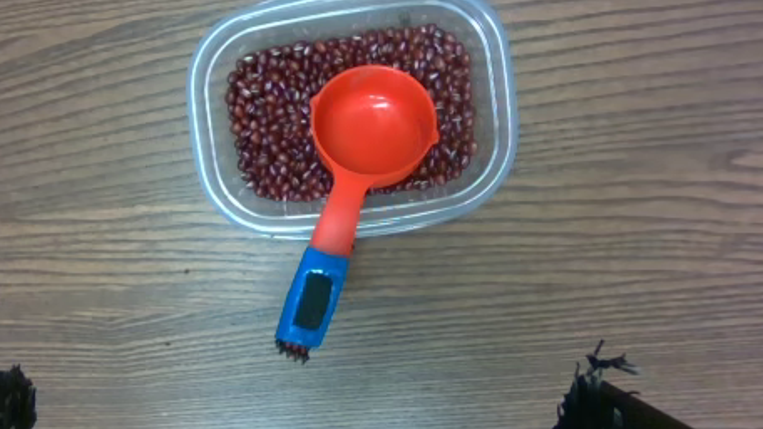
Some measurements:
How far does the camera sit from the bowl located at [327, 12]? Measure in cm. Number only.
27.1
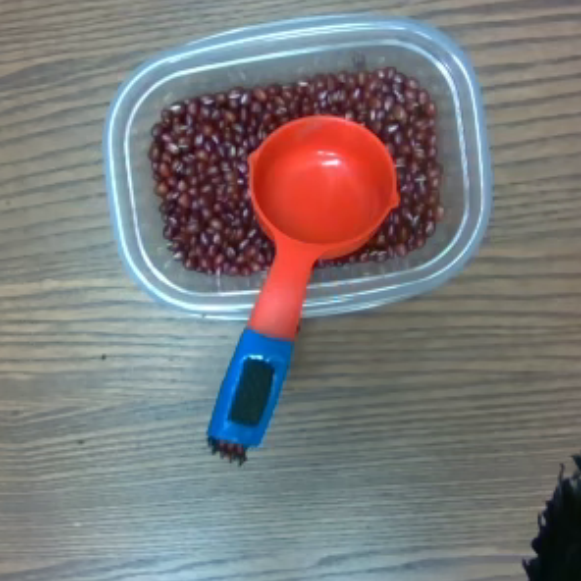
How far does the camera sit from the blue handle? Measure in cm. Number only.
25.6
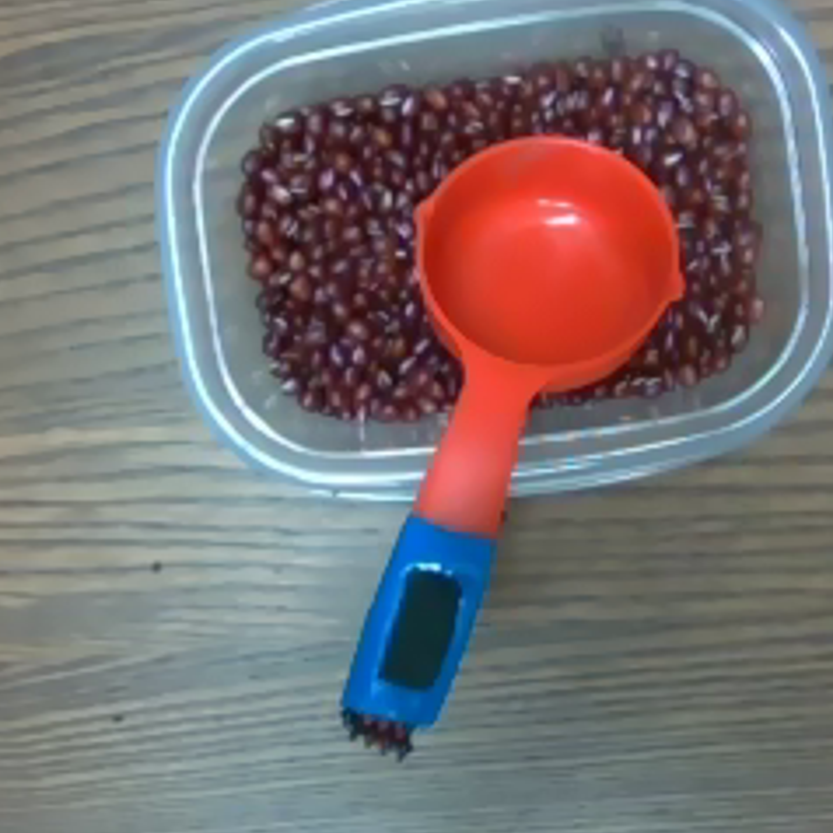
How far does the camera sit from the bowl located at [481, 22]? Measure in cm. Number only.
26.7
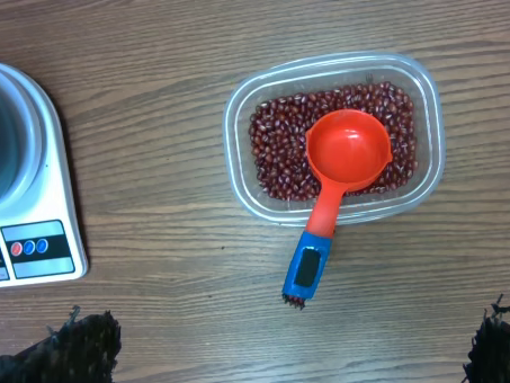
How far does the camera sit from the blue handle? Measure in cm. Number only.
25.6
